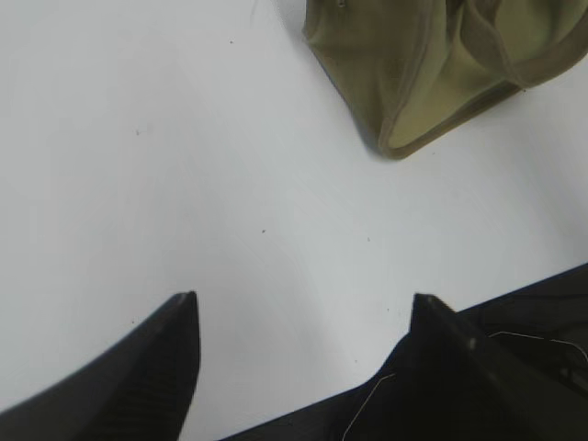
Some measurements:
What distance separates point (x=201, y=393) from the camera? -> Approximately 33.9 cm
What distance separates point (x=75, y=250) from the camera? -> Approximately 36.8 cm
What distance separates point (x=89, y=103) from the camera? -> Approximately 40.0 cm
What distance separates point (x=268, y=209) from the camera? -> Approximately 37.3 cm
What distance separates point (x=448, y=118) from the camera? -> Approximately 37.3 cm
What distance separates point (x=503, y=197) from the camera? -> Approximately 37.1 cm
